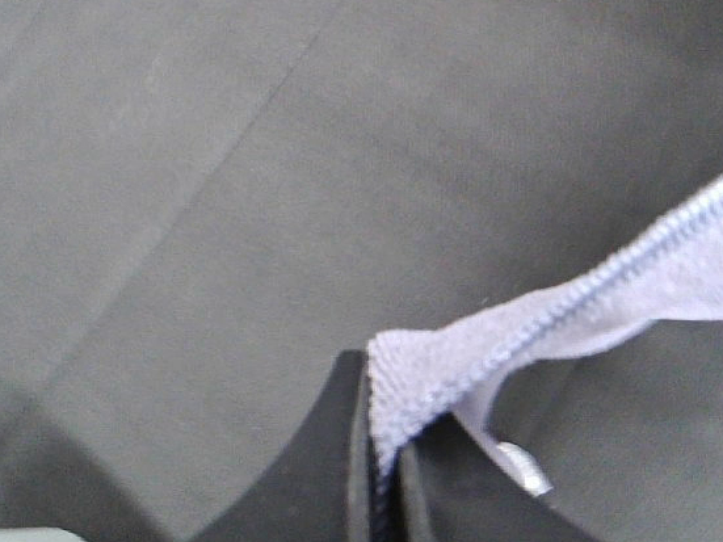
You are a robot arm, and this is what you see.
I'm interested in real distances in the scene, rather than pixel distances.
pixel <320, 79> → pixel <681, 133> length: 28.0 centimeters
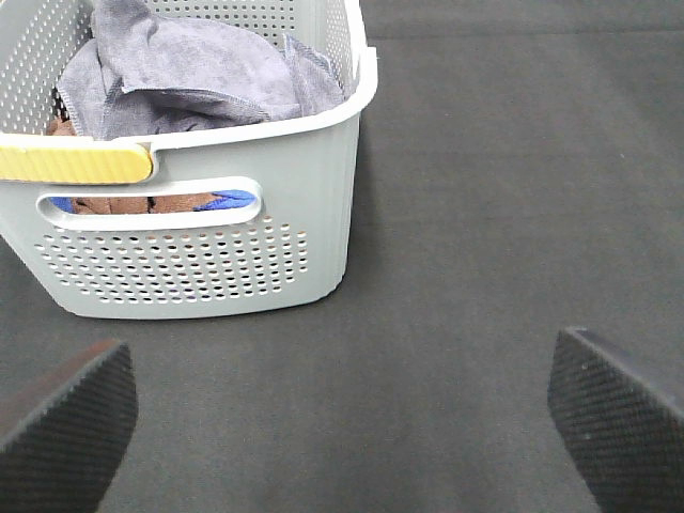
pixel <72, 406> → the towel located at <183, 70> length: 47.0 centimeters
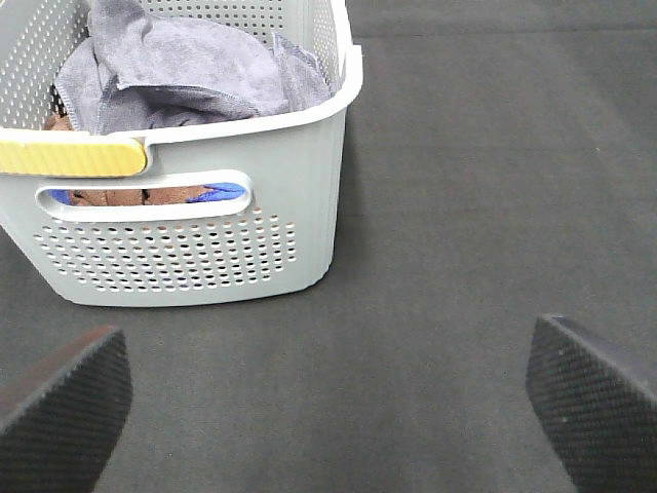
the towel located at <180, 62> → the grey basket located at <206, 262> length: 25.4 centimeters
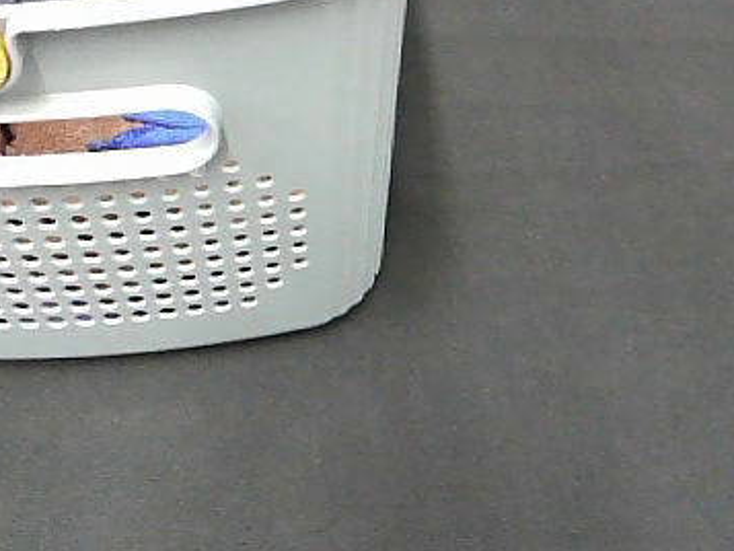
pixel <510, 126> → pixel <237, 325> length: 18.0 centimeters
